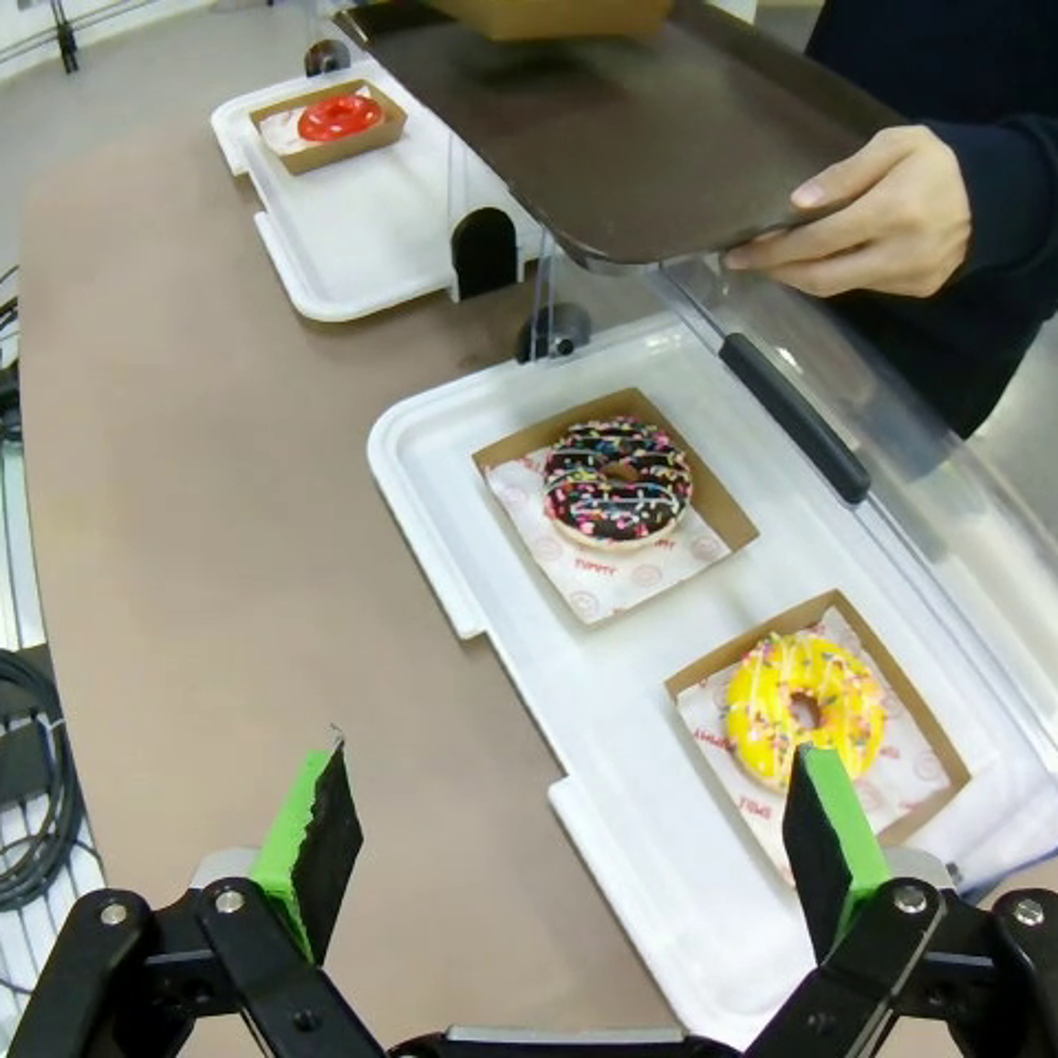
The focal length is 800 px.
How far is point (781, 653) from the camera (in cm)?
43.3
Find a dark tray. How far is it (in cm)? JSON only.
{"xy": [657, 148], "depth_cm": 40.5}
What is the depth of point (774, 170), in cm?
39.9
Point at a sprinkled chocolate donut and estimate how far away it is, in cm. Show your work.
Position in the image: (613, 472)
Endpoints: (545, 482), (691, 482)
Size in the image = 691 − 545 = 146 px
Real size ≈ 9.1 cm
Depth = focal length × real size / size in the image = 800 × 9.1 / 146 = 49.9 cm
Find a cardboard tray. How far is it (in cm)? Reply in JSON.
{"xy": [384, 133], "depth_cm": 73.2}
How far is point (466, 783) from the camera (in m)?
0.429
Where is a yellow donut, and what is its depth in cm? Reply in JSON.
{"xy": [801, 673], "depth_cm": 42.8}
